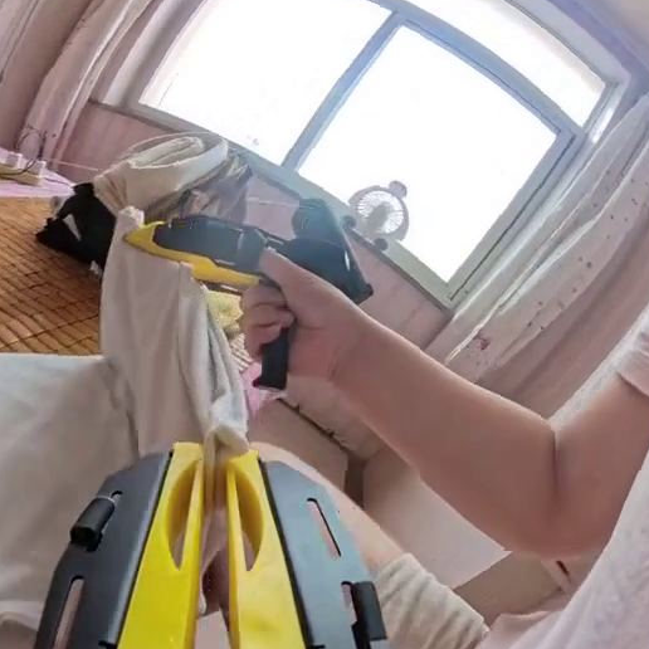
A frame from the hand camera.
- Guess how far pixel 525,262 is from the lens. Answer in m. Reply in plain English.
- Roughly 1.672 m from the viewpoint.
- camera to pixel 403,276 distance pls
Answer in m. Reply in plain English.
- The camera is 1.798 m from pixel 403,276.
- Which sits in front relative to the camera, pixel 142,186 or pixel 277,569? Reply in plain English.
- Pixel 277,569 is nearer the lens.
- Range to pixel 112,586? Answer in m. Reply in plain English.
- About 0.048 m from the camera.
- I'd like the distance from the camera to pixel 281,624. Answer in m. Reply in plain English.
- 0.052 m from the camera.
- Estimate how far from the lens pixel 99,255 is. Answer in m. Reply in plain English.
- The camera is 0.664 m from pixel 99,255.
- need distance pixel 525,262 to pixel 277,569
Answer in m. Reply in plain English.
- Somewhere around 1.929 m.
